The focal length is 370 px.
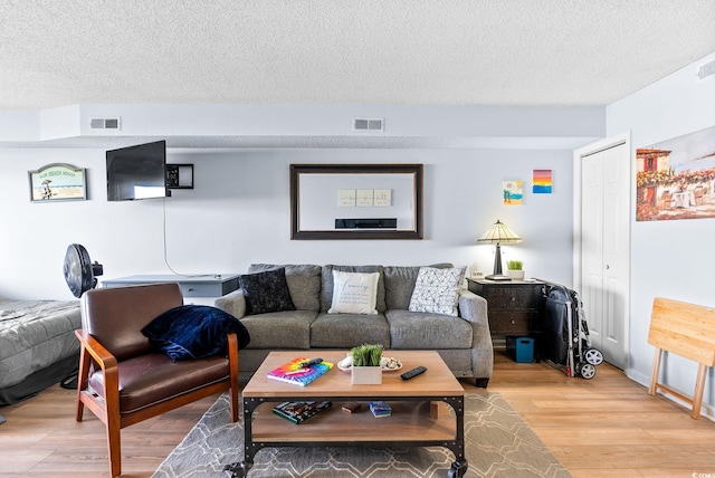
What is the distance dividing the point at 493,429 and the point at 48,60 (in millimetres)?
3785

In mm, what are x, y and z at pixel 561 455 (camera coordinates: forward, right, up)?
(2004, 1112, -1179)

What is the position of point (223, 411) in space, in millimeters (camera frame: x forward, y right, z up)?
(2482, -902, -1166)

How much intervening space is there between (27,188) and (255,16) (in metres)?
3.54

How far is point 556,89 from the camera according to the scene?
3.03m

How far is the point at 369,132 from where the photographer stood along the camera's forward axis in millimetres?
3412

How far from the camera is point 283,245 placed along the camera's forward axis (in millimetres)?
3896

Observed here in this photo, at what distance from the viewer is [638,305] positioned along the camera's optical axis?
3027mm

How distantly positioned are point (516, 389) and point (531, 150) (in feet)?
7.96

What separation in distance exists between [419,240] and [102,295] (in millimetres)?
2780

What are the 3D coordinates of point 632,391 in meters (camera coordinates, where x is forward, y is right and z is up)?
(2.81, 2.11, -1.17)

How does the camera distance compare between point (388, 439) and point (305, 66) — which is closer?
point (388, 439)

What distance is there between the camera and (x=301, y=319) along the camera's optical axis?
3.00 m

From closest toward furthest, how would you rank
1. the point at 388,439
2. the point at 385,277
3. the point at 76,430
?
the point at 388,439, the point at 76,430, the point at 385,277

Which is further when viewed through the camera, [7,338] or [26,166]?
[26,166]

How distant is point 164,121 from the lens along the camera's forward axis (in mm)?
3361

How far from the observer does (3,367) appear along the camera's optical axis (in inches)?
98.5

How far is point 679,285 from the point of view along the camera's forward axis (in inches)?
104

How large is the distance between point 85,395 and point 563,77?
12.8ft

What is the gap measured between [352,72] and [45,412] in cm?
320

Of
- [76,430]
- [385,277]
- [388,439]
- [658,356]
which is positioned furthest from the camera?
[385,277]

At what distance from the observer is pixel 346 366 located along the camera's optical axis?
2.09m
